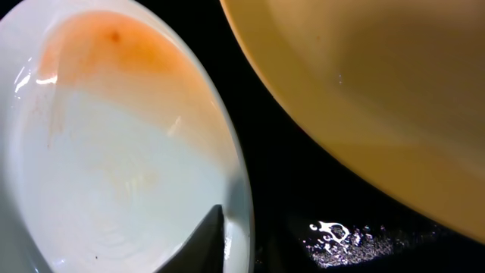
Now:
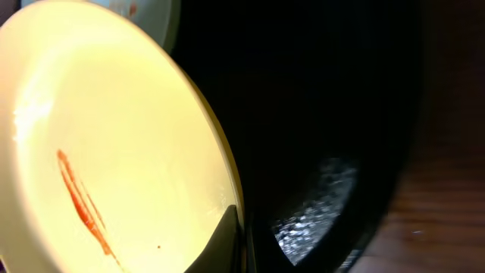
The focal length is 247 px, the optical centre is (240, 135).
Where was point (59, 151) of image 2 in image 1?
out of view
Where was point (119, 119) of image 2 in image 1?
out of view
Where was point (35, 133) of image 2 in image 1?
out of view
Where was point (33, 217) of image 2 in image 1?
out of view
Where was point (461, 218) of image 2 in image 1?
out of view
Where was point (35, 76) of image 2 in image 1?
out of view
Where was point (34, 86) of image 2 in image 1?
out of view
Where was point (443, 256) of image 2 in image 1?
out of view
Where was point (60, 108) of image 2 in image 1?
out of view
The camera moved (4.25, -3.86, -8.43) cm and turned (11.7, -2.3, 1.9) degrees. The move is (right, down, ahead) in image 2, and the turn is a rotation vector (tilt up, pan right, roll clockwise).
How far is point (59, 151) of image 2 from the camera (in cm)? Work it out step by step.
In image 1: out of view, so can't triangulate
Depth by eye ≈ 14.2 cm
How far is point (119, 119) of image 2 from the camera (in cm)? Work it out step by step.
In image 1: out of view, so can't triangulate
Depth by eye ≈ 11.9 cm
